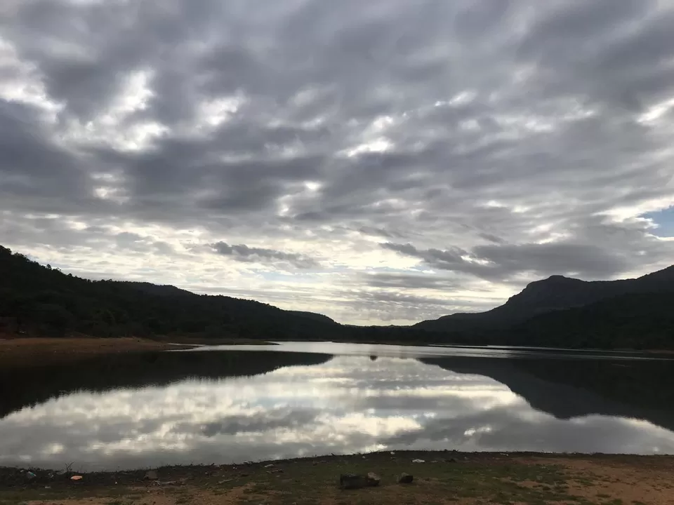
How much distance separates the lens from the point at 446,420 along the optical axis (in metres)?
23.1

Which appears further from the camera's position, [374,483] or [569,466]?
[569,466]

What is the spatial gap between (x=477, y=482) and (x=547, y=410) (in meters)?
19.0

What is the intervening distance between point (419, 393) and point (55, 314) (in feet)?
219

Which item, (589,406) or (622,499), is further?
(589,406)

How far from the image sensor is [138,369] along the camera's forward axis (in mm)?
40625

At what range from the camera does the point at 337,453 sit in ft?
53.4

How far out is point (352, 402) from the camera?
26969mm

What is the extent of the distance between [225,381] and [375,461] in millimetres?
22246

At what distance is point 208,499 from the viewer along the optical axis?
9719mm

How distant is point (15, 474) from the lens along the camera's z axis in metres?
11.9

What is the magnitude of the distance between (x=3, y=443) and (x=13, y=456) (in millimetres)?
1854

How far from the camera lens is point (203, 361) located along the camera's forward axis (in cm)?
5206

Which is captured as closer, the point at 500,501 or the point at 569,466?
the point at 500,501

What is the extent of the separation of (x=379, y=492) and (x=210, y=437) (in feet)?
31.2

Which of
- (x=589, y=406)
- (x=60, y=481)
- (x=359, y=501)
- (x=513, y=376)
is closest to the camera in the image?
(x=359, y=501)

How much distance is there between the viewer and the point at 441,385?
1468 inches

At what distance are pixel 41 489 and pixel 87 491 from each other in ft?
3.88

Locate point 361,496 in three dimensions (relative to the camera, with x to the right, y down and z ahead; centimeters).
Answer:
(52, 526, 997)

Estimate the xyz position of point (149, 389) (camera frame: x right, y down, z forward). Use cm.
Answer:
(-1150, 840, 2833)

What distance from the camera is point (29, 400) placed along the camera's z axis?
22.9m

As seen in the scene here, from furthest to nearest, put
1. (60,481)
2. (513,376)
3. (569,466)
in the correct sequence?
(513,376) → (569,466) → (60,481)

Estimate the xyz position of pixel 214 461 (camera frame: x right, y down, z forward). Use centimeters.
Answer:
(-380, 651, 1437)
